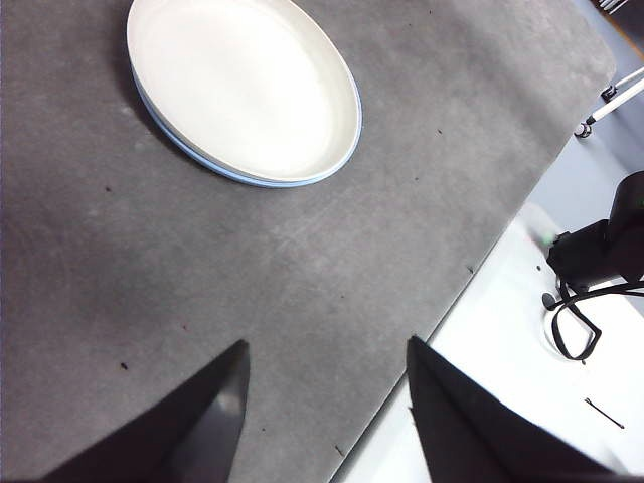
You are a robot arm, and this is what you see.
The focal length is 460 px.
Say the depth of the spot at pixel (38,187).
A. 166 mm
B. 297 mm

B

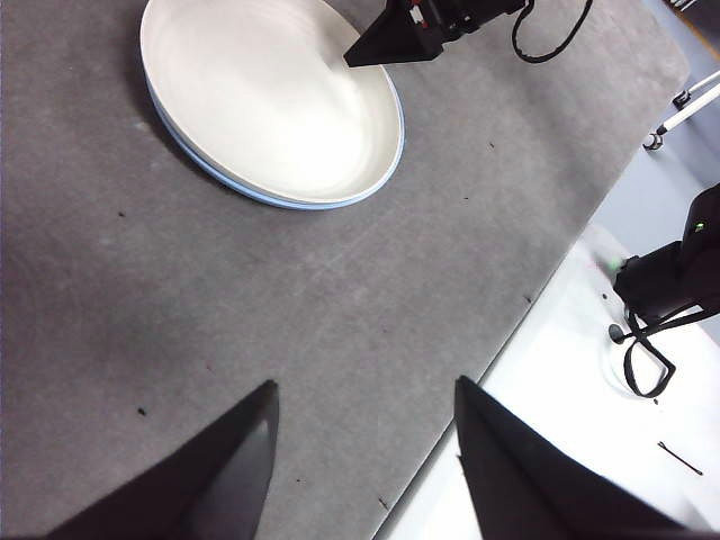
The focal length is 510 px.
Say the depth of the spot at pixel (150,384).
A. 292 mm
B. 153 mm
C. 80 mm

A

